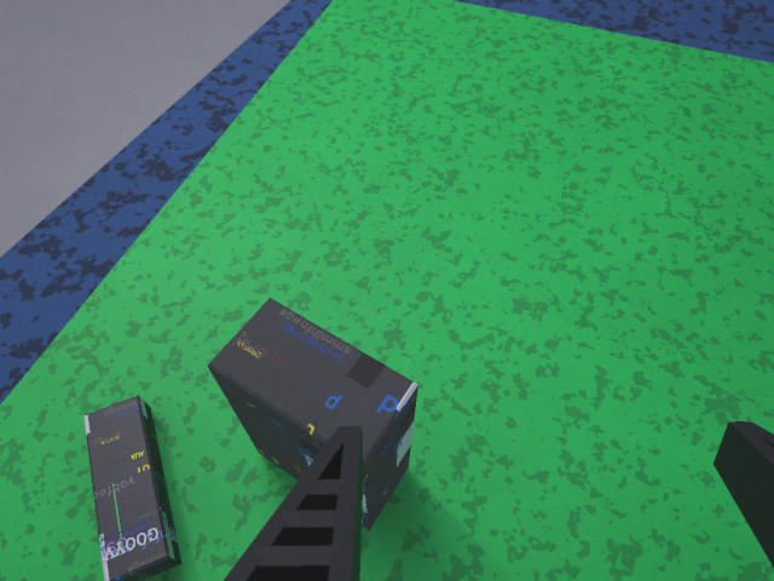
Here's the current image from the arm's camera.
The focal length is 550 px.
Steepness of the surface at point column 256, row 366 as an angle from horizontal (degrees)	0
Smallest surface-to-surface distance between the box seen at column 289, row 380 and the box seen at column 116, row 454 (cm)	3.2
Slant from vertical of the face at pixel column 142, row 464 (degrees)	89
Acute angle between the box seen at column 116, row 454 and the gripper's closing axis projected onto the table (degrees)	67
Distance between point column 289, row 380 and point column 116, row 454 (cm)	8.6
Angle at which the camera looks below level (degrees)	56
